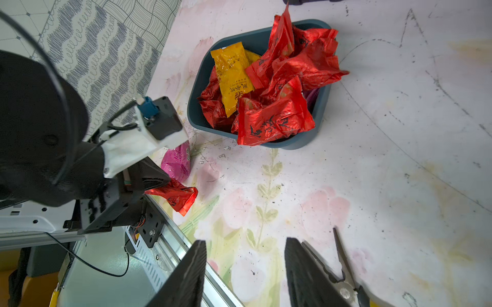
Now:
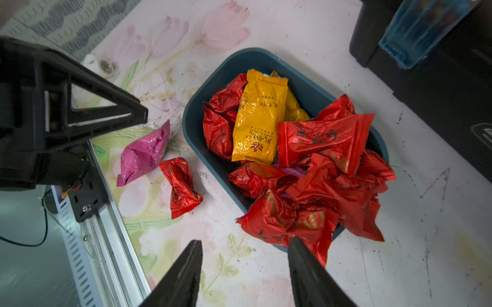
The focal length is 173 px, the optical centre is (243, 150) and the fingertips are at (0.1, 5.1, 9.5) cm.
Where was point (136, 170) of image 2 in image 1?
[173, 176]
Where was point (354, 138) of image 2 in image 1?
[285, 26]
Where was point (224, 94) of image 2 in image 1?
[209, 86]
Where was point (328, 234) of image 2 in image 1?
[299, 95]
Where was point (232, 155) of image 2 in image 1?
[226, 114]
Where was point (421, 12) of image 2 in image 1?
out of view
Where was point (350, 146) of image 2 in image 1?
[286, 33]
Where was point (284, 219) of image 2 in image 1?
[259, 105]
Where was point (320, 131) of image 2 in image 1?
[271, 48]
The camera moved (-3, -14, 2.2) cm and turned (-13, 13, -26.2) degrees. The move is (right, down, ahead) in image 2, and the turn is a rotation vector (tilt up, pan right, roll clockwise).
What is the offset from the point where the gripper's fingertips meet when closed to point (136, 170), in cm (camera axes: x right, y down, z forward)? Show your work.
Match in image 1: (173, 176)
Lens distortion: small
Without the rotation = (173, 176) rotated by (13, -13, 26.2) degrees = (126, 90)
Shift in y = 90 - 170 = -80 px
Pixels from centre = 90 - 150 = -60 px
Depth = (focal length * move down - pixels from centre * move ahead) / shift = (173 * (-14) - (-60) * 2.2) / (-80) = (-2422 - (-132)) / (-80) = -2290 / (-80) = 28.6 cm
Right of the camera: about -17.8 cm
Down from the camera: about 3.1 cm
Offset = (right, down, depth) - fingertips = (-17.8, 3.1, 28.6) - (0.1, 5.1, 9.5) = (-17.9, -2.0, 19.1) cm
Between the fingers? no
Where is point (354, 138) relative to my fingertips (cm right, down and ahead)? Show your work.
Match in image 1: (285, 26)
Lens distortion: small
Without the rotation = (285, 26) rotated by (13, -13, 26.2) degrees = (316, -3)
Shift in y = -3 - 138 = -141 px
Pixels from centre = -3 - 150 = -153 px
Depth = (focal length * move down - pixels from centre * move ahead) / shift = (173 * (-14) - (-153) * 2.2) / (-141) = (-2422 - (-336.6)) / (-141) = -2085.4 / (-141) = 14.8 cm
Right of the camera = (x - centre x) * depth / focal length = (354 - 243) * 14.8 / 173 = 9.5 cm
Down from the camera = (y - centre y) * depth / focal length = (138 - 150) * 14.8 / 173 = -1.0 cm
Offset = (right, down, depth) - fingertips = (9.5, -1.0, 14.8) - (0.1, 5.1, 9.5) = (9.4, -6.1, 5.3) cm
Between the fingers? no
